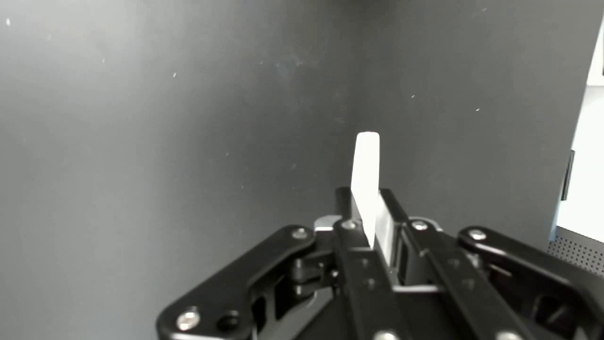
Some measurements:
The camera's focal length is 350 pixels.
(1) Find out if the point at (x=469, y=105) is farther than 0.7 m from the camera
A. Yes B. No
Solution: B
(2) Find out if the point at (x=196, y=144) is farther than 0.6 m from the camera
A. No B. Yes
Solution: A
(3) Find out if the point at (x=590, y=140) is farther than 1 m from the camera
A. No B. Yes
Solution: A
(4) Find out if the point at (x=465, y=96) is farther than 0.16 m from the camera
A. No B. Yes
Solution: B
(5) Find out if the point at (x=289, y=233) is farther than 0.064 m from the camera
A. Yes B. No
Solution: A
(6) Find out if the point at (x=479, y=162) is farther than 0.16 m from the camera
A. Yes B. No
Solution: A
